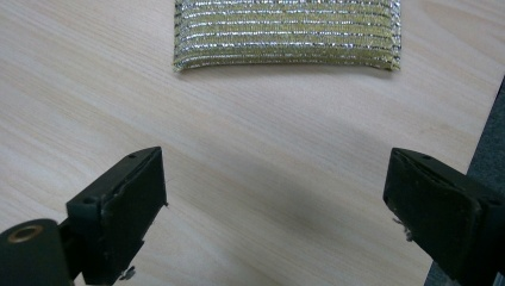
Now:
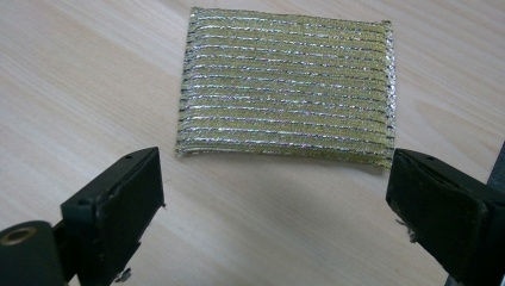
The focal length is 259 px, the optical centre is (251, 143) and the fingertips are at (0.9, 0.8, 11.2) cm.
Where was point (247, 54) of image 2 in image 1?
out of view
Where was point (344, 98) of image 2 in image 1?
out of view
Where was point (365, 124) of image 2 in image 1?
[368, 18]
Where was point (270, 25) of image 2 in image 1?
out of view
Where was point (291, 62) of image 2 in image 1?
out of view
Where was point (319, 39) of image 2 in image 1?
out of view
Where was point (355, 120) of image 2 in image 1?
[358, 15]
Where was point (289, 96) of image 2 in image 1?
out of view
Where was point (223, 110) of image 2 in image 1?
[219, 16]
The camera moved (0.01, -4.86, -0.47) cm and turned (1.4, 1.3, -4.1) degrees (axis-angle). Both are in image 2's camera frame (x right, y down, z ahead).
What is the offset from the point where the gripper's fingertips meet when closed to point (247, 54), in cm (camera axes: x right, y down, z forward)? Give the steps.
In image 1: out of view, so can't triangulate
Estimated depth ≈ 15.4 cm
Right of the camera = (x − centre x) × depth / focal length = (247 − 251) × 15.4 / 259 = -0.2 cm
Down from the camera = (y − centre y) × depth / focal length = (54 − 143) × 15.4 / 259 = -5.3 cm
Offset = (right, down, depth) − fingertips = (-0.2, -5.3, 15.4) − (0.9, 0.8, 11.2) = (-1.1, -6.1, 4.2) cm
Between the fingers? no
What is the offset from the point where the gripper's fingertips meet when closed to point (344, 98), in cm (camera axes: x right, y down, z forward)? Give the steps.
In image 1: out of view, so can't triangulate
Estimated depth ≈ 15.0 cm
Right of the camera = (x − centre x) × depth / focal length = (344 − 251) × 15.0 / 259 = 5.4 cm
Down from the camera = (y − centre y) × depth / focal length = (98 − 143) × 15.0 / 259 = -2.6 cm
Offset = (right, down, depth) − fingertips = (5.4, -2.6, 15.0) − (0.9, 0.8, 11.2) = (4.5, -3.4, 3.8) cm
Between the fingers? no
